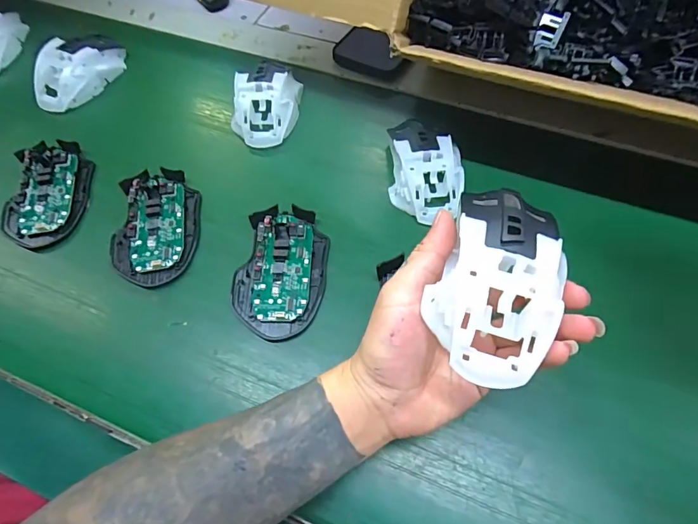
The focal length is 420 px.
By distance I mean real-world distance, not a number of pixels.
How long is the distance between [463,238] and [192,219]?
26.6 centimetres

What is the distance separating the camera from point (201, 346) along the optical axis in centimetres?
32.9

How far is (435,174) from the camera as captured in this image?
1.214ft

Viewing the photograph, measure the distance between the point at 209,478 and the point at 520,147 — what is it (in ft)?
1.568

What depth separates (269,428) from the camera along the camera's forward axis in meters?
0.237

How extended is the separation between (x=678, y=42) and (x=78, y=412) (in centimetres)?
55.6

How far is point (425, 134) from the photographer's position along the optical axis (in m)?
0.380

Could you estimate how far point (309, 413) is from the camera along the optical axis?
0.238 meters

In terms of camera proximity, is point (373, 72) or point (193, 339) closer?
point (193, 339)

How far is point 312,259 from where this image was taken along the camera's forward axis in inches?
14.06

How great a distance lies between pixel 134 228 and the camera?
1.218ft

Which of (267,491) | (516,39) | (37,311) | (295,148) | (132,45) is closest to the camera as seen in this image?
(267,491)

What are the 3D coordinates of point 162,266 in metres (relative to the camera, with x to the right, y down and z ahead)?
(-0.158, 0.003, 0.357)

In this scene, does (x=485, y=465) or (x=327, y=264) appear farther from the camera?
(x=327, y=264)

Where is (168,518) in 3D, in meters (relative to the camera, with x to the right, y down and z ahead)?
(-0.092, 0.132, 0.216)

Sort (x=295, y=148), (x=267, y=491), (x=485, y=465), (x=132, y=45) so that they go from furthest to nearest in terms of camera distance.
(x=132, y=45) > (x=295, y=148) > (x=485, y=465) > (x=267, y=491)

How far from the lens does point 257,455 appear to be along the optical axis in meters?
0.232

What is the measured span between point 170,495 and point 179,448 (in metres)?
0.026

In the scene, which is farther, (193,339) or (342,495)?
(193,339)

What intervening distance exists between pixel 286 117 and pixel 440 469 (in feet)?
1.120

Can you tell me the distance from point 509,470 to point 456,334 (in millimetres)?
142

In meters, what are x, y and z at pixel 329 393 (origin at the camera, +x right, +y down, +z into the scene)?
(-0.011, 0.076, 0.242)

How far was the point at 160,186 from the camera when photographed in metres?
0.390
